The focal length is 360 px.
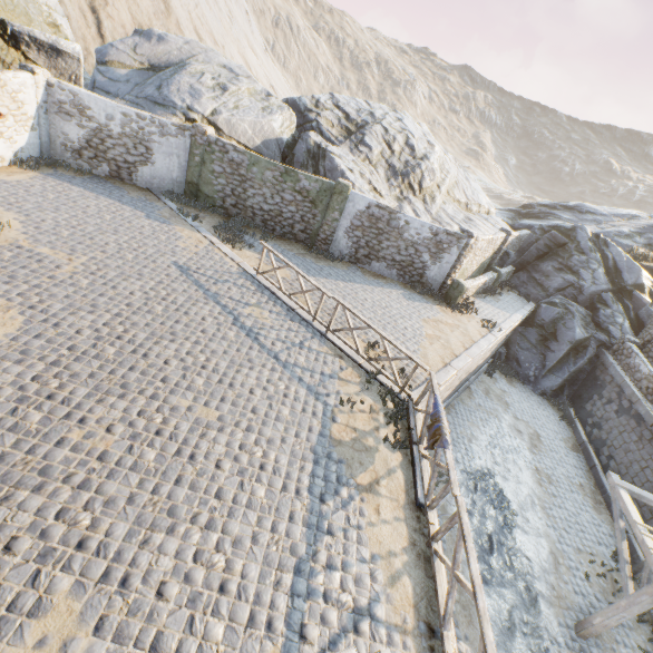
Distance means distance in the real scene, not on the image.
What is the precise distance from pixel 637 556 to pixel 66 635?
1612 centimetres

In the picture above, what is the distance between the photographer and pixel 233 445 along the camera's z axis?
6.84 m

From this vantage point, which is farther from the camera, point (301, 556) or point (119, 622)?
point (301, 556)

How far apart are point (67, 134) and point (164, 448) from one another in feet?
48.7

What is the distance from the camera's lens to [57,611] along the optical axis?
4.22 m

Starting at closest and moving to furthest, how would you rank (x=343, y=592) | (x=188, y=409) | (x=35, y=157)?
(x=343, y=592) → (x=188, y=409) → (x=35, y=157)

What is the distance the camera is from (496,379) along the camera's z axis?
19351mm

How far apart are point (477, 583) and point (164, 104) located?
19.5m

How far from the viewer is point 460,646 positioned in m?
8.33

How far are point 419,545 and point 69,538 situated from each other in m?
5.53

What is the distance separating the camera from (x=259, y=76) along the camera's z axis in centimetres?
4713

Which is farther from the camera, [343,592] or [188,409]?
[188,409]

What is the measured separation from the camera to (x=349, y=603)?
532 centimetres

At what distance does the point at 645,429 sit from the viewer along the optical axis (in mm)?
14556

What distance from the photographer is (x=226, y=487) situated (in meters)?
6.12

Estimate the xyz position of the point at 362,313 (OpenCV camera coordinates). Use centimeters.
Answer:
(132, -47, 1305)

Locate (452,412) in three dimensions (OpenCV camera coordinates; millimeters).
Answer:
(5527, 3772, 15602)

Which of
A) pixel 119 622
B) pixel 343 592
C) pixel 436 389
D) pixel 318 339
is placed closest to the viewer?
pixel 119 622

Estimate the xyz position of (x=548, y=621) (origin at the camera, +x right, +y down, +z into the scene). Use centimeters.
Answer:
(593, 787, 952)

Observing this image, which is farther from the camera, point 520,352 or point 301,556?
point 520,352

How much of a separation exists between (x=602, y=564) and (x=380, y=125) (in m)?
24.2

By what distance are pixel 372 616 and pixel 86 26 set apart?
129 feet

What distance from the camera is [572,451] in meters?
16.2
